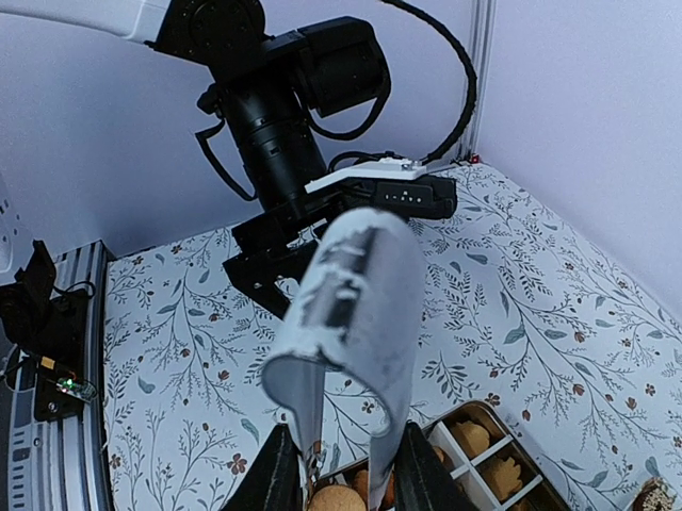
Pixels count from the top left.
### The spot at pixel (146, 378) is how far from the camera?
Looks like 341mm.

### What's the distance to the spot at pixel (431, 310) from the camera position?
Around 410mm.

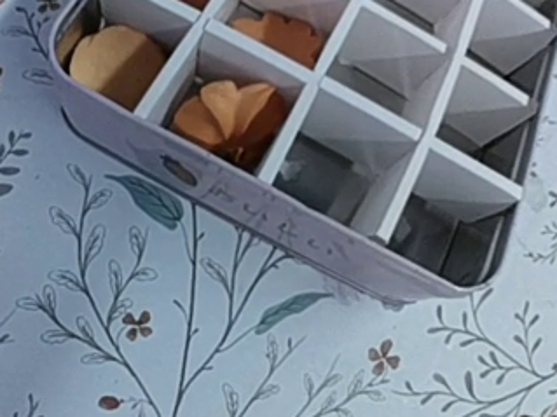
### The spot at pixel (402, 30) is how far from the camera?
Looks like 226mm.

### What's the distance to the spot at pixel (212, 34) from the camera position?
Around 203mm.

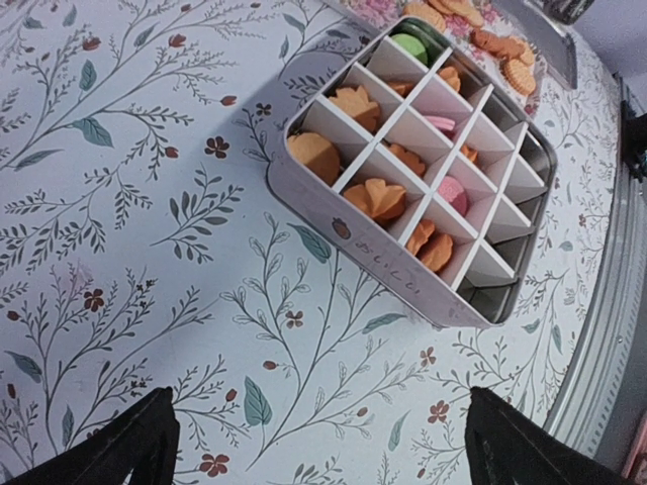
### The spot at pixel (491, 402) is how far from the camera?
Looks like 79mm.

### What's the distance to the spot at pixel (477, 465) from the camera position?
Around 79mm.

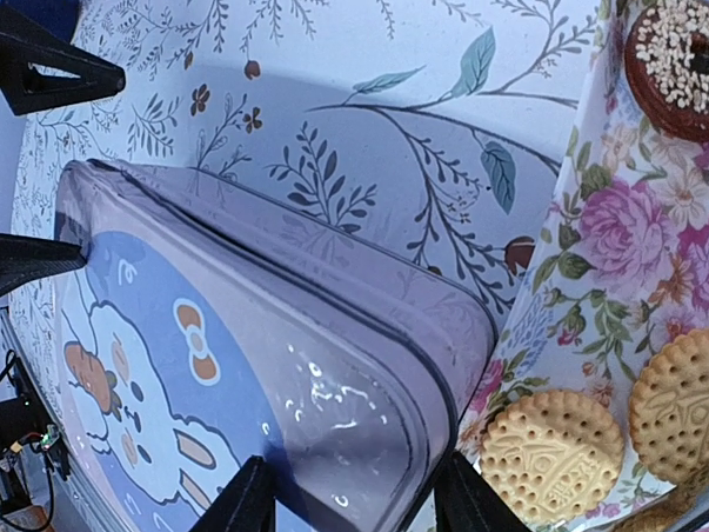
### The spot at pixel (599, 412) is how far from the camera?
Looks like 98mm.

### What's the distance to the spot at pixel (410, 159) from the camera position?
Around 136mm.

